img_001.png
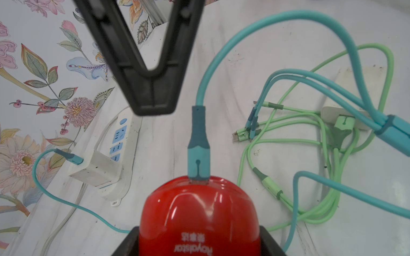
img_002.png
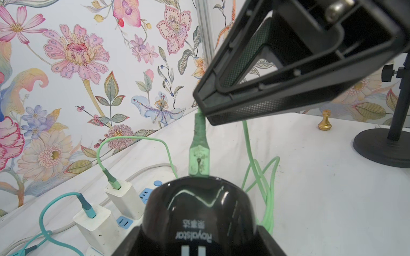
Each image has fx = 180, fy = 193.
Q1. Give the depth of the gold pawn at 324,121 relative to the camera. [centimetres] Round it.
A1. 47 cm

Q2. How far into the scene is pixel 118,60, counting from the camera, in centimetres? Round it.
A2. 57 cm

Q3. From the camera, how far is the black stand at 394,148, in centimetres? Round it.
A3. 35 cm

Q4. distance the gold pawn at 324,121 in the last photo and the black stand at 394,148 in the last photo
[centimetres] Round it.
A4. 14 cm

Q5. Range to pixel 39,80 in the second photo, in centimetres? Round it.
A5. 45 cm

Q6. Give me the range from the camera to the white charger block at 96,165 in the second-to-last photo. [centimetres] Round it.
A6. 26 cm

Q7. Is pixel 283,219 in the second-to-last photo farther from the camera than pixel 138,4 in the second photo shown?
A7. No

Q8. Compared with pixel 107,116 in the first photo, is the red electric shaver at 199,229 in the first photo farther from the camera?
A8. No

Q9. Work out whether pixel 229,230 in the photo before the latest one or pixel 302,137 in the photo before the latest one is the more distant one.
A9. Pixel 302,137 in the photo before the latest one

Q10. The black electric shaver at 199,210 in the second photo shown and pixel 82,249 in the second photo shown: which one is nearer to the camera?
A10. The black electric shaver at 199,210 in the second photo shown

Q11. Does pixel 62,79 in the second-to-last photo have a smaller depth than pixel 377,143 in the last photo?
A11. No

